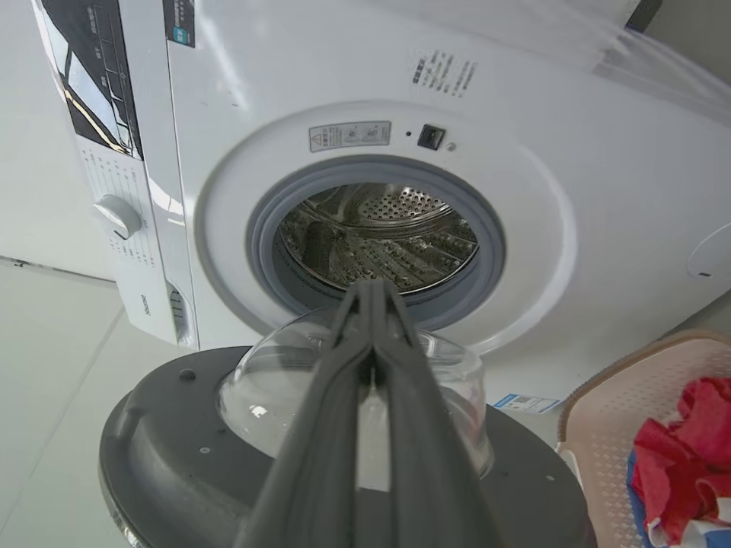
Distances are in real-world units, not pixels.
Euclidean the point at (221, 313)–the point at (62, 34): 0.392 m
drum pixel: (377, 243)
